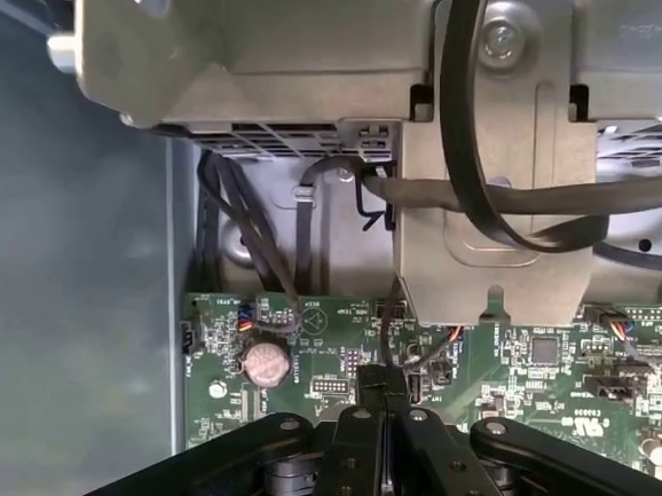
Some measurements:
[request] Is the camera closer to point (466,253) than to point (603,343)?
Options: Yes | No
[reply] Yes
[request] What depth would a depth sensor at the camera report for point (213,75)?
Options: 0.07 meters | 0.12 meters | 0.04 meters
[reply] 0.12 meters
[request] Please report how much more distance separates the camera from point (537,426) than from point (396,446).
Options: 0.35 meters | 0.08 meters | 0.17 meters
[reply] 0.08 meters
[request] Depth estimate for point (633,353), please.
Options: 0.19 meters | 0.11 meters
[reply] 0.19 meters
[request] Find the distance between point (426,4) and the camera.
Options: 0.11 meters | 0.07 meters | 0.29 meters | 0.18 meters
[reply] 0.11 meters
